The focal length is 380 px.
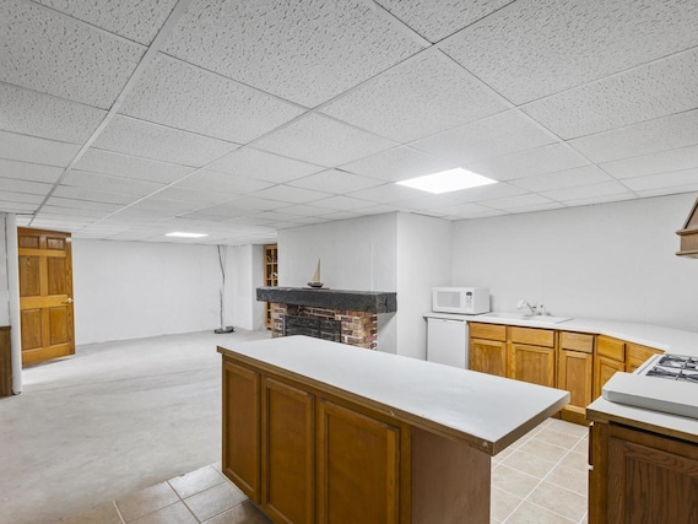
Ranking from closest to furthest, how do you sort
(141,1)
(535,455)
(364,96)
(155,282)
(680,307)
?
(141,1), (364,96), (535,455), (680,307), (155,282)

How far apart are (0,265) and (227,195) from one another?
333 cm

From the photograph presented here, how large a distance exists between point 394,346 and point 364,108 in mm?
3270

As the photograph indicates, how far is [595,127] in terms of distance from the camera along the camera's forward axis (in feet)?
6.21

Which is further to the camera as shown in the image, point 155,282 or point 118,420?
point 155,282

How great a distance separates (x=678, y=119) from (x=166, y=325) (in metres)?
9.50

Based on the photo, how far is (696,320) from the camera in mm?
3441

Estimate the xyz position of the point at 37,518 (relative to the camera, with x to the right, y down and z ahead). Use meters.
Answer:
(-1.87, 1.54, 2.34)

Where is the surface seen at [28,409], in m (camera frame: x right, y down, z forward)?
(-3.45, 1.59, 4.22)

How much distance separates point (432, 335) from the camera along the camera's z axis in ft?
15.3

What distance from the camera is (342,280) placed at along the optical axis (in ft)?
16.7

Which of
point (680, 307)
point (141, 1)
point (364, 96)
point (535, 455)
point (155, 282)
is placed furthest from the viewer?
point (155, 282)

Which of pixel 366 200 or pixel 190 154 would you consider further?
pixel 366 200

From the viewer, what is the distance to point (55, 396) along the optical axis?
4.61 metres

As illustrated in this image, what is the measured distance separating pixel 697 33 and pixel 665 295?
3345 millimetres

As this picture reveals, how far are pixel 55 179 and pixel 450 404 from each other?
10.7ft

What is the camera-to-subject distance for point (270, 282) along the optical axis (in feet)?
30.4

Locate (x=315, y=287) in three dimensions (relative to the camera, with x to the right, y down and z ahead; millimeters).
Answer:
(-448, 353, 5222)

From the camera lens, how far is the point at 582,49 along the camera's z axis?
48.2 inches

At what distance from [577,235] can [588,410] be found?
10.3 feet

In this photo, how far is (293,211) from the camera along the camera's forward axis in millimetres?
4410

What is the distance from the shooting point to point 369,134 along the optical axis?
2.01m

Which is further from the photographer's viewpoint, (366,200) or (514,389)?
(366,200)
